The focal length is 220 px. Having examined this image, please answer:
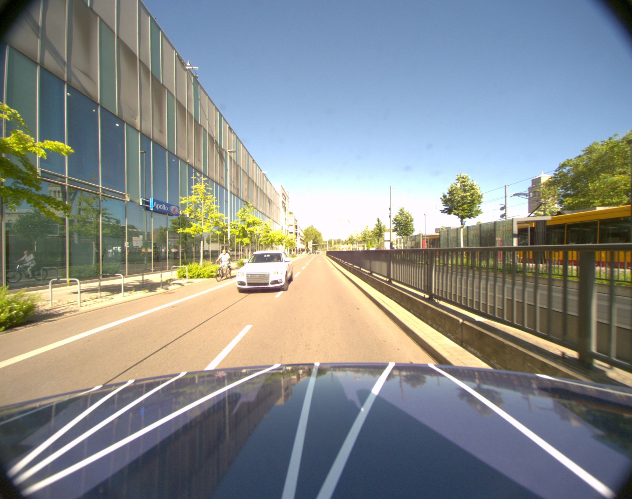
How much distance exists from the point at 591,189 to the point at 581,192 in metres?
2.56

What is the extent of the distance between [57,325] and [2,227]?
5.86 metres

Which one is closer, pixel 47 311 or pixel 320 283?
pixel 47 311

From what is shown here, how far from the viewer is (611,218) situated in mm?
10748

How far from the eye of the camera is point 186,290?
10439mm

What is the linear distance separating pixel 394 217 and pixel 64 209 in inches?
965

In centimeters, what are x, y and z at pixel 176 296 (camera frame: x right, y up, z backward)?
(-575, -182, -903)

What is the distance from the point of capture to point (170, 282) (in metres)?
12.5

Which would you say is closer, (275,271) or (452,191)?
(275,271)

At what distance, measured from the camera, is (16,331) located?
16.4 feet

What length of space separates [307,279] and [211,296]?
537 cm

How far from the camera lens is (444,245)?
1835cm

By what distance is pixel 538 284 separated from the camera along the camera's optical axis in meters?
2.12

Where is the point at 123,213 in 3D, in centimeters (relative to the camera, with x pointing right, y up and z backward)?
(-1117, 223, -1282)

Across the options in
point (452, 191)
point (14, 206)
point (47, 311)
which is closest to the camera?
point (14, 206)

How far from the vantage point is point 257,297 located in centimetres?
823

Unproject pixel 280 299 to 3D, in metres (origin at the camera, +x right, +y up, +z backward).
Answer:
(-1.31, -1.68, -7.82)

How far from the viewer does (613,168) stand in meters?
29.2

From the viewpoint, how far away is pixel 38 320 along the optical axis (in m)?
5.90

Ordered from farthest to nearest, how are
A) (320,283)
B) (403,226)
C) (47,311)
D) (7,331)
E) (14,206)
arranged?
(403,226) > (320,283) > (47,311) > (14,206) > (7,331)

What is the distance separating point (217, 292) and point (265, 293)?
2146mm

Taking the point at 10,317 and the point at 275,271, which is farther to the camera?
the point at 275,271

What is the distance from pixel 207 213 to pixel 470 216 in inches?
659
